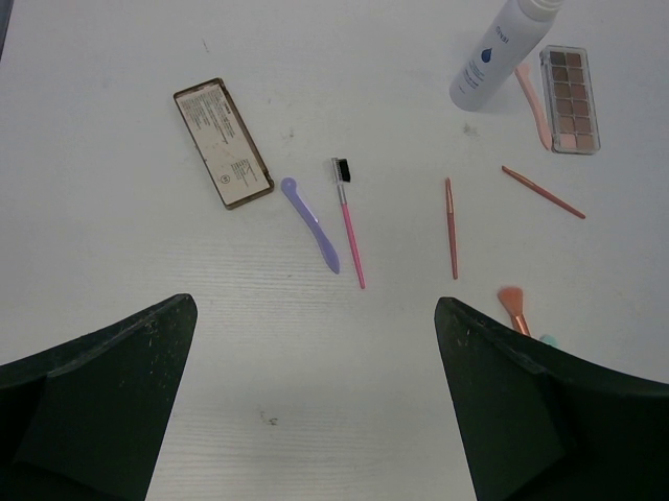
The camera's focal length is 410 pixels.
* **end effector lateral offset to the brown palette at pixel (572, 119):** Right 28 centimeters
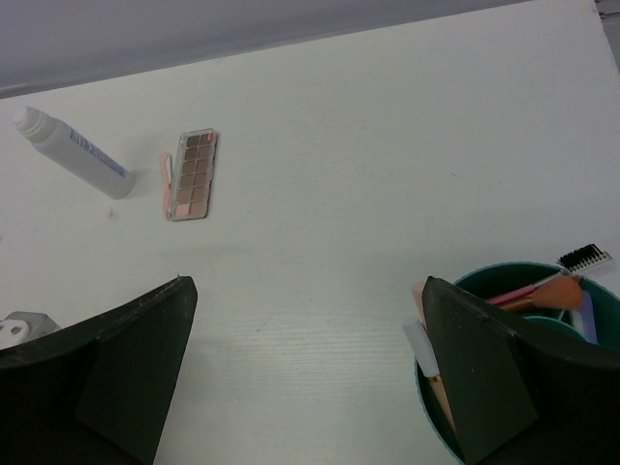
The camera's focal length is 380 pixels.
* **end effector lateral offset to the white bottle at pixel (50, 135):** Left 28 centimeters
